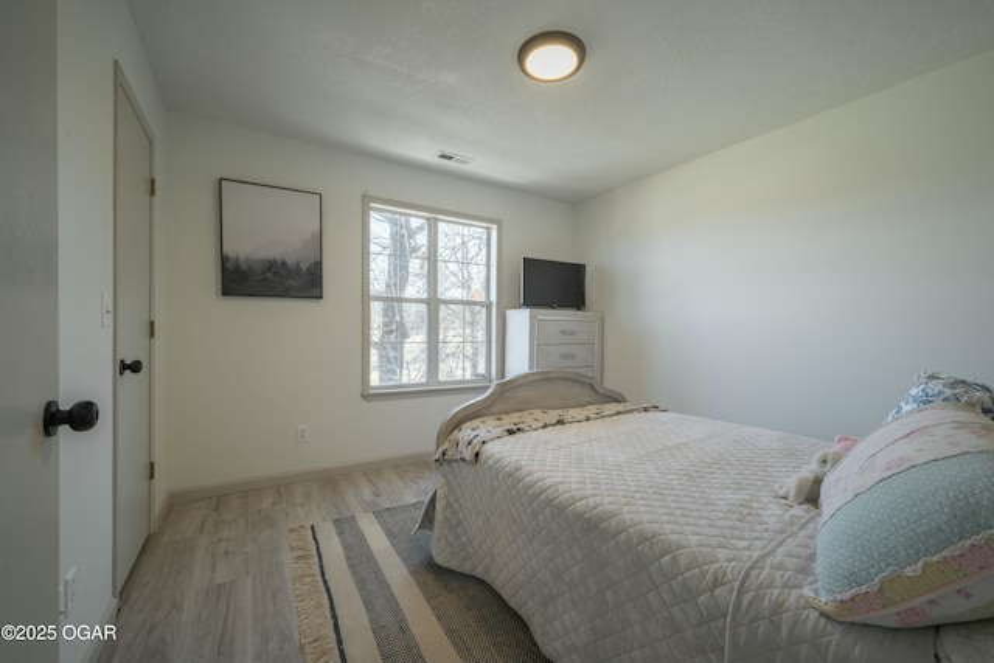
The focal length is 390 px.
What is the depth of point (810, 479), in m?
1.132
